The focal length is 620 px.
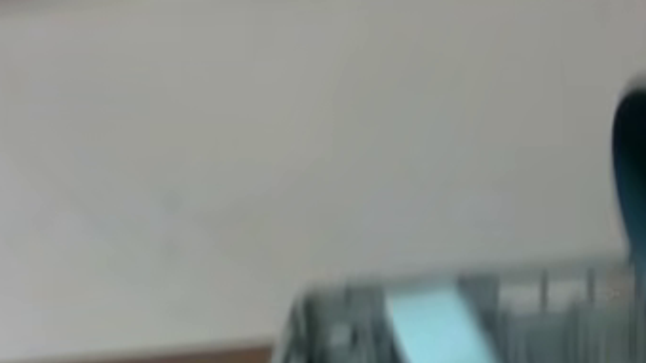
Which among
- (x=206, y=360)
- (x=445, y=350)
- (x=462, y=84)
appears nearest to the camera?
(x=445, y=350)

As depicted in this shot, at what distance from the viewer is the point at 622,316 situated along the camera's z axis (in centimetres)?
48.0

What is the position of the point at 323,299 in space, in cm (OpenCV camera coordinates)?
(0.2, 9.9, 51.3)

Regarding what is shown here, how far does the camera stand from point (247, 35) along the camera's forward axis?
591 millimetres

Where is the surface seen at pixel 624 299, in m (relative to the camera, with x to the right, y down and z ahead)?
(0.251, 0.097, 0.482)

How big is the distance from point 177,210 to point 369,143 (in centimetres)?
20.3

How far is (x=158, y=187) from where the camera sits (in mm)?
631

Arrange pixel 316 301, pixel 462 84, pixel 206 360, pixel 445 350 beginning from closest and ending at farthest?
pixel 445 350 < pixel 316 301 < pixel 462 84 < pixel 206 360

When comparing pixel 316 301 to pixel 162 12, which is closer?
pixel 316 301

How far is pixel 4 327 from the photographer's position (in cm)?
68.3

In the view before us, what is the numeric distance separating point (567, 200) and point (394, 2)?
0.25 meters

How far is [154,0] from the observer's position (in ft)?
1.95

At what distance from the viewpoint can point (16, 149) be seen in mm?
638

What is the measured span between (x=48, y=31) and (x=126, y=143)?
119 mm

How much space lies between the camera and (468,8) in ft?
1.85

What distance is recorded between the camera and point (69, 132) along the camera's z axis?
628 millimetres

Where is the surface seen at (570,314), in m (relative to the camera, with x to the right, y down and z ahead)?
(0.206, 0.110, 0.485)

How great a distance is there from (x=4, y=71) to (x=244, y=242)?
0.894ft

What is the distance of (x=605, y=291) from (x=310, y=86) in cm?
32.2

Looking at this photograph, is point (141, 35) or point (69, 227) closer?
point (141, 35)

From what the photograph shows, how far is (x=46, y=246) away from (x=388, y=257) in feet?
1.15

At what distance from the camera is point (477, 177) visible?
0.59m

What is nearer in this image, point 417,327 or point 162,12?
point 417,327
